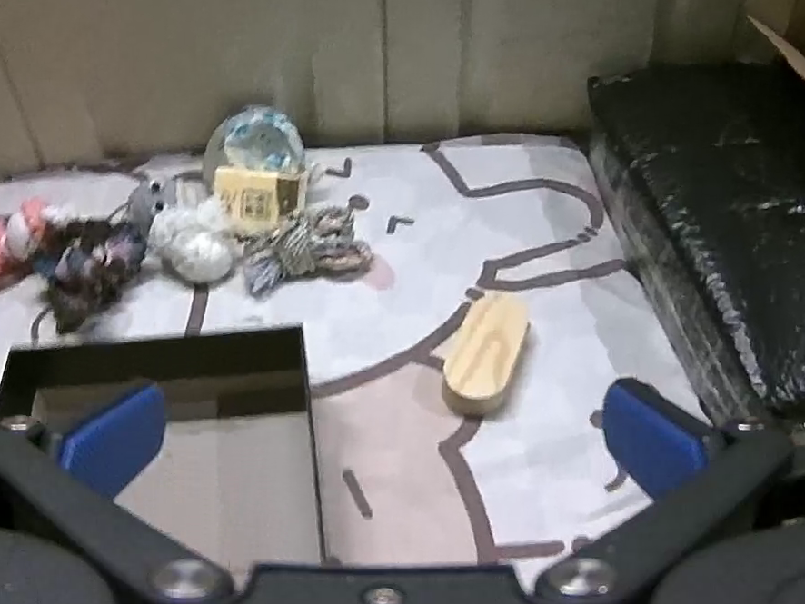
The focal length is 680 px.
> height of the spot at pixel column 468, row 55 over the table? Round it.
9cm.
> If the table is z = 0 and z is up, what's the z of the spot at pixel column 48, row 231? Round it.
5cm.
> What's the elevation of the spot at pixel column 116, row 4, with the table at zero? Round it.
17cm.
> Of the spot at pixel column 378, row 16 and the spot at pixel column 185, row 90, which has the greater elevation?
The spot at pixel column 378, row 16.
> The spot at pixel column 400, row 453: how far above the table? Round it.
0cm.
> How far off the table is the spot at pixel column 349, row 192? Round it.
0cm.
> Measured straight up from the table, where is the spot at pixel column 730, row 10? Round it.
14cm.
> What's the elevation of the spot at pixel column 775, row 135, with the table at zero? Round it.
9cm.
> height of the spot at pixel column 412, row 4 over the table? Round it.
14cm.
